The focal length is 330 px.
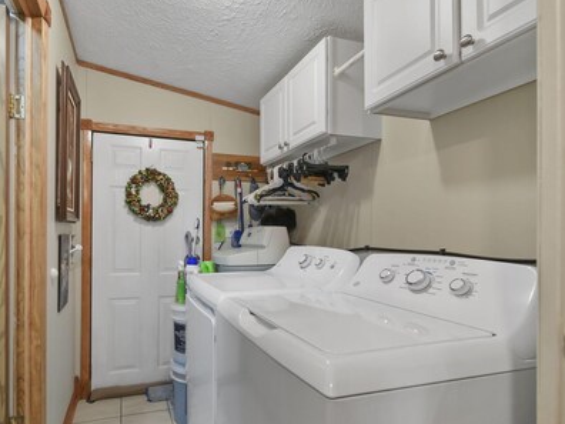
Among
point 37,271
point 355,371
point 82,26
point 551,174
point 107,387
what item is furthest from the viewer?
point 107,387

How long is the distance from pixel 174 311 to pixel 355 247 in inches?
49.1

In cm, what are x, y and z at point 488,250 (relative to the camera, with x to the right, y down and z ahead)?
(73, 15, 141)

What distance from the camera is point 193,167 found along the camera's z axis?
2.66m

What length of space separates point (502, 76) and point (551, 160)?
901 millimetres

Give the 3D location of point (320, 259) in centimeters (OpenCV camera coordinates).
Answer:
(16, 24, 172)

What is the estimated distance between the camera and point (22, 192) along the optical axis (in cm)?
112

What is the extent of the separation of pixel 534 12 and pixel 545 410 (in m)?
0.91

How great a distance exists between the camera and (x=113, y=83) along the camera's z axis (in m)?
2.40

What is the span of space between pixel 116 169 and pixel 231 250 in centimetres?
111

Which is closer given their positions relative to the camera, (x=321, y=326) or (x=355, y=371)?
(x=355, y=371)

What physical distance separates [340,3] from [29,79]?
4.76 ft

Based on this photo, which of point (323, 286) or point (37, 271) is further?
point (323, 286)

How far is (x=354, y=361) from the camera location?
0.67 m

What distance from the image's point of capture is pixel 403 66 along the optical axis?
4.37 ft

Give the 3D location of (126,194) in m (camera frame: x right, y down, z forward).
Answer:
(-1.24, -0.13, 2.39)

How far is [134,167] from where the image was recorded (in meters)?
2.45

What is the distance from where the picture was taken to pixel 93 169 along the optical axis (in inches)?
90.6

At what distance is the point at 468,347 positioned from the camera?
0.81 m

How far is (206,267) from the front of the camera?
219 cm

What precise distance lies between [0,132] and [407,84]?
151 centimetres

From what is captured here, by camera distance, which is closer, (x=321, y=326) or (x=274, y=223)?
(x=321, y=326)

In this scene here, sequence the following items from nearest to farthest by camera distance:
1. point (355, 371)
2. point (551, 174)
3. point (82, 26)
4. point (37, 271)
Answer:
point (551, 174) → point (355, 371) → point (37, 271) → point (82, 26)
